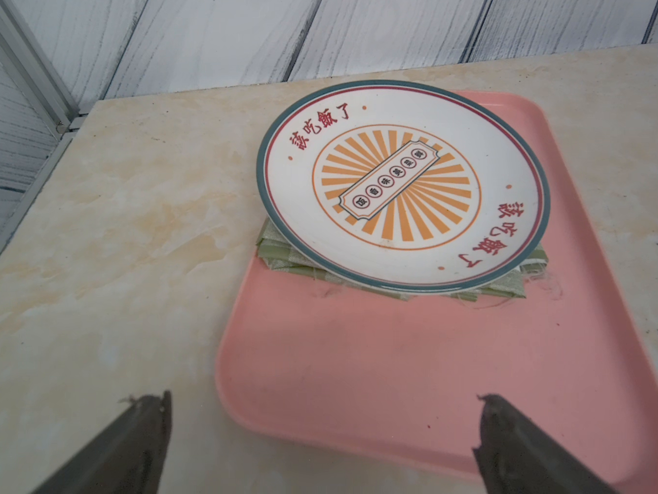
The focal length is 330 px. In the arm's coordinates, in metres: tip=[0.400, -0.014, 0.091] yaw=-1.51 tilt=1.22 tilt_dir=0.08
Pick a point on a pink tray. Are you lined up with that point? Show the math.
Pink tray: pixel (352, 370)
Spot straight below the gripper: (317, 456)
Gap right in the picture ≈ 0.019 m
Gap up in the picture ≈ 0.035 m
Picture right, in the arm's axes = (cos(yaw), sin(yaw)) = (cos(-1.51), sin(-1.51)) = (0.061, -0.998)
Picture up, in the arm's axes = (-sin(yaw), cos(yaw)) = (0.998, 0.061)
Move = gap right · picture right + gap up · picture up = 0.019 · (0.061, -0.998) + 0.035 · (0.998, 0.061) = (0.036, -0.017) m
New position = tip + move = (0.400, -0.014) + (0.036, -0.017) = (0.436, -0.031) m
Distance to move = √(0.036² + (-0.017)²) = 0.040 m
Lined up (within 0.02 m)? 0.040 ≥ 0.02, so no
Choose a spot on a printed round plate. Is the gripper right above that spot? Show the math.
Printed round plate: pixel (404, 187)
Spot straight below the gripper: (317, 456)
Gap right in the picture ≈ 0.065 m
Gap up in the picture ≈ 0.146 m
Picture right, in the arm's axes = (cos(yaw), sin(yaw)) = (cos(-1.51), sin(-1.51)) = (0.061, -0.998)
Picture up, in the arm's axes = (-sin(yaw), cos(yaw)) = (0.998, 0.061)
Move = gap right · picture right + gap up · picture up = 0.065 · (0.061, -0.998) + 0.146 · (0.998, 0.061) = (0.150, -0.056) m
New position = tip + move = (0.400, -0.014) + (0.150, -0.056) = (0.550, -0.070) m
Distance to move = √(0.150² + (-0.056)²) = 0.160 m
Lined up (within 0.02 m)? 0.160 ≥ 0.02, so no
